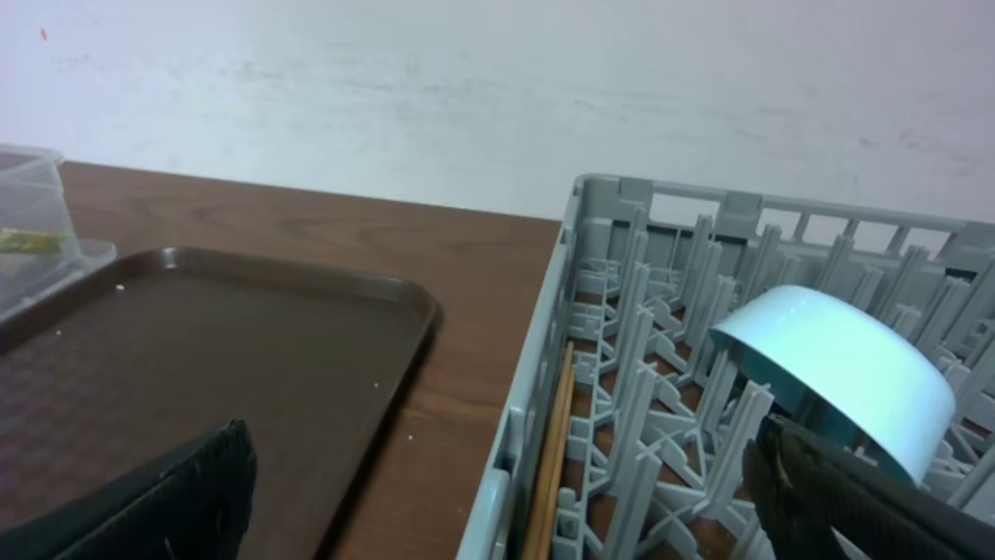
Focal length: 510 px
What's the along-axis gap between the gripper tips and the black tray at pixel <195, 339>?
[A] 156 mm
[B] 253 mm
B
From the wrist camera view, is the black tray at pixel <195, 339> on the gripper's left side?
[A] No
[B] Yes
B
